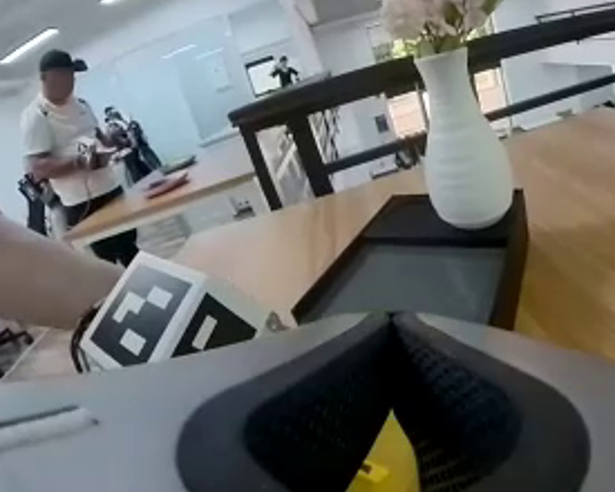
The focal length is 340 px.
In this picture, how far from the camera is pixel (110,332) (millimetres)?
roughly 186mm
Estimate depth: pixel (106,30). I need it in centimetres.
roughly 468.6cm
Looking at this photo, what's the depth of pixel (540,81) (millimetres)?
roughly 6434mm
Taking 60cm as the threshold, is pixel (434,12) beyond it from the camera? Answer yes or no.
no
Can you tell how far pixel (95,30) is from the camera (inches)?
roughly 184.2in
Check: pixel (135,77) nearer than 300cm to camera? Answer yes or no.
no
